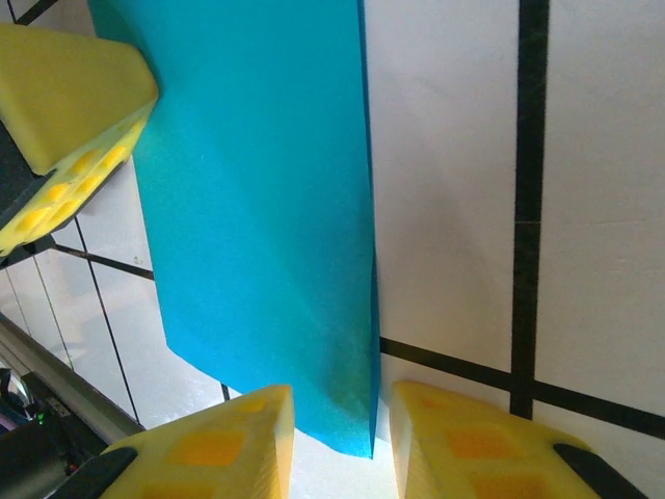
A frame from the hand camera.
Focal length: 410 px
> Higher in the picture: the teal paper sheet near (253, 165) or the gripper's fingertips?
In the picture, the teal paper sheet near (253, 165) appears higher than the gripper's fingertips.
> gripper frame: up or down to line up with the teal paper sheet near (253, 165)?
To aim directly at the teal paper sheet near (253, 165), the end effector must shift, in its own frame, up.
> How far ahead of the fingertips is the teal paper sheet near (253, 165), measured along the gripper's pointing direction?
The teal paper sheet near (253, 165) lies ahead of the gripper tips, along the gripper axis, by 3.1 cm.
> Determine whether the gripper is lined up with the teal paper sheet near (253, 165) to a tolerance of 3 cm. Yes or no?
no
